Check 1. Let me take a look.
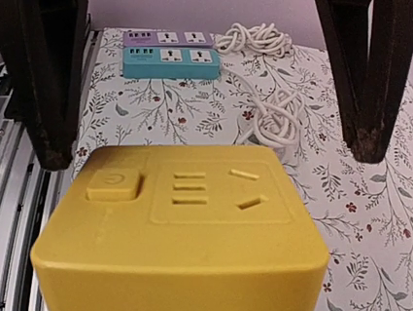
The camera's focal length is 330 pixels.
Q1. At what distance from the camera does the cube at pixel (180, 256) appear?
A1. 58 mm

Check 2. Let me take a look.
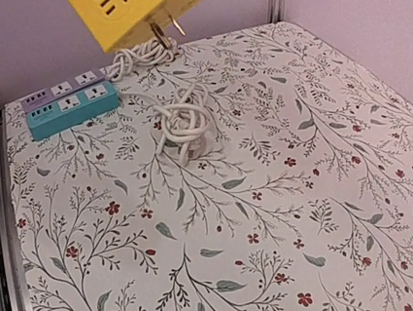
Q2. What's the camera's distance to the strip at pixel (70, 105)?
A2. 510 mm

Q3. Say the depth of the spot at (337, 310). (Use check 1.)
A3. 342 mm

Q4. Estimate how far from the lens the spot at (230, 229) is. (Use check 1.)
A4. 66 mm

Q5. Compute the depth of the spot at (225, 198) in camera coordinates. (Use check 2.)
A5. 417 mm

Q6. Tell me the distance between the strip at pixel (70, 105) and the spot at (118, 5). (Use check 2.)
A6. 385 mm

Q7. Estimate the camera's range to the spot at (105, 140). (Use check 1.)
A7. 434 mm

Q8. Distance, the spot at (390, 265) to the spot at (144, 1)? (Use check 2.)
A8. 377 mm

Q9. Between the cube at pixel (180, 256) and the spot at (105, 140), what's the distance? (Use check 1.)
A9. 400 mm

